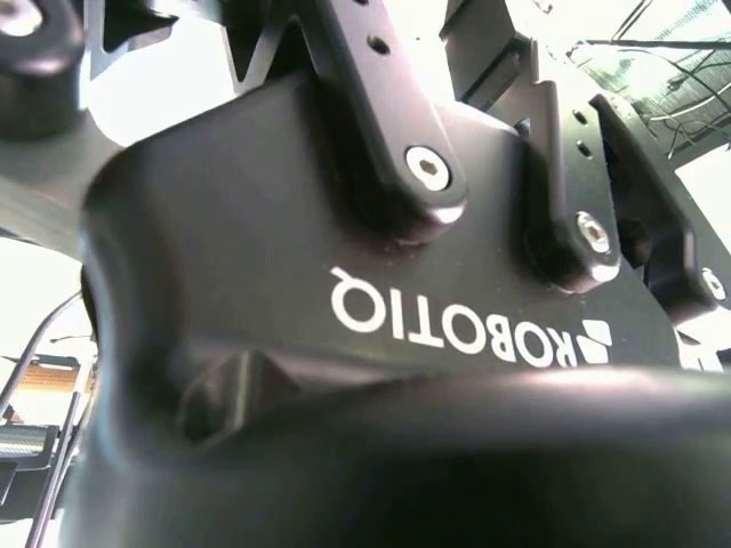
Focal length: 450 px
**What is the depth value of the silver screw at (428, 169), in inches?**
The silver screw at (428, 169) has a depth from the camera of 3.3 inches.

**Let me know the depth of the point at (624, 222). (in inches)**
The point at (624, 222) has a depth from the camera of 5.5 inches.

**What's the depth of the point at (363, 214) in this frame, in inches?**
The point at (363, 214) sits 3.2 inches from the camera.

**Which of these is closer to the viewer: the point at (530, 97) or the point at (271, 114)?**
Weighing the point at (530, 97) against the point at (271, 114) for camera distance, the nearer is the point at (271, 114).

